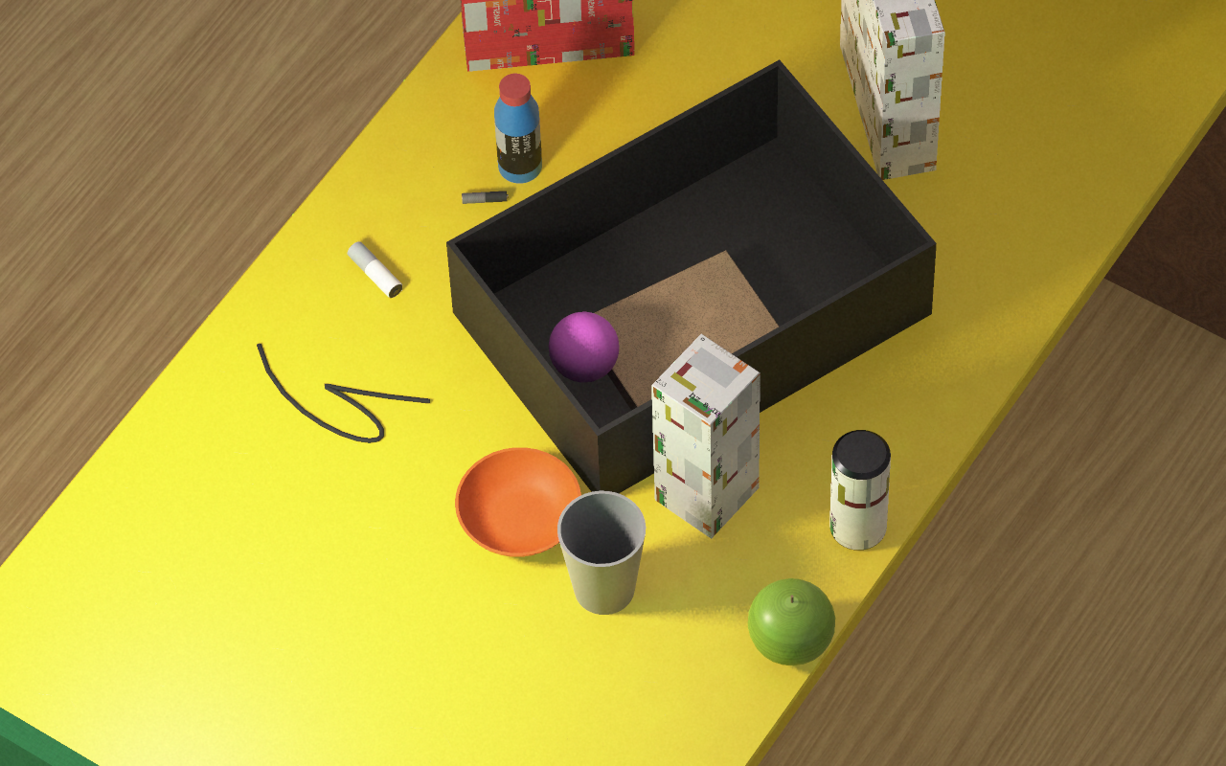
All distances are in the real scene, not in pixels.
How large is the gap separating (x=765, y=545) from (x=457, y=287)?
15.28 inches

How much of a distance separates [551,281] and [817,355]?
281mm

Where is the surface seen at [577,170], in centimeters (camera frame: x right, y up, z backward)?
(-3.4, 20.1, -429.6)

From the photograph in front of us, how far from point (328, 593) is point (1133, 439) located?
4.122ft

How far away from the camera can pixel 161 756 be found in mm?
4101

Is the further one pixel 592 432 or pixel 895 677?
pixel 895 677

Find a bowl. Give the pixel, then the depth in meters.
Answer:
[515,501], 4.235 meters

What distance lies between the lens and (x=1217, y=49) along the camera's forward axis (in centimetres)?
450.5

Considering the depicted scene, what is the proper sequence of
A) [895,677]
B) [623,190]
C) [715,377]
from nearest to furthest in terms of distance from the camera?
[715,377]
[623,190]
[895,677]

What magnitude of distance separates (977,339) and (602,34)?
49.5cm

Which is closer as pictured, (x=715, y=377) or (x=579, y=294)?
(x=715, y=377)

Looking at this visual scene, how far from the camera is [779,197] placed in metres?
4.416

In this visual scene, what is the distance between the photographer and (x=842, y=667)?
4954 mm

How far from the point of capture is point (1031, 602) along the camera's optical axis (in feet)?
16.380

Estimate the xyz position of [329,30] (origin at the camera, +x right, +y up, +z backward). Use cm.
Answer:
(-34.1, 42.5, -544.3)

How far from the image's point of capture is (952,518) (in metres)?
5.054

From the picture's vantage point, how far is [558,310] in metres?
4.351

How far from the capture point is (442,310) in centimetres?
435.7
